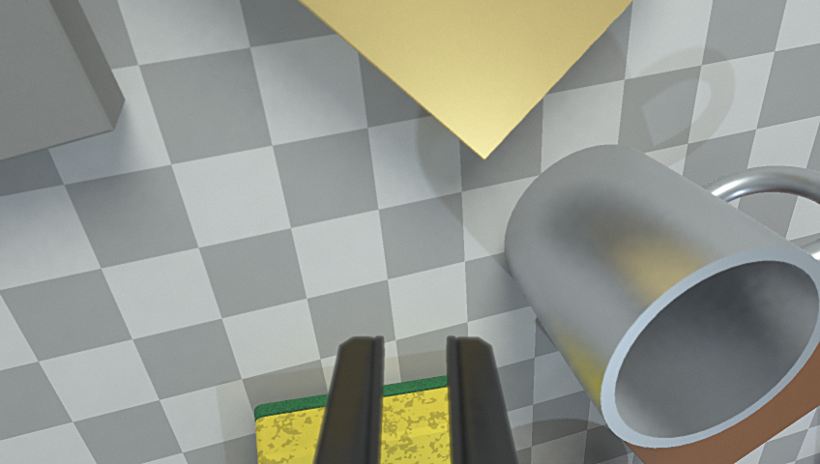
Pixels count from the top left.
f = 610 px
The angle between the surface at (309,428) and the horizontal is 90 deg.
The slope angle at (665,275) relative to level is 89 deg.
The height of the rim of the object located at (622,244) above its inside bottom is 7.0 centimeters.
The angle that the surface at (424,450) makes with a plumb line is 90 deg.
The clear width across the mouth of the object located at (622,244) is 6.8 centimeters.
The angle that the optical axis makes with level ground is 55 deg.
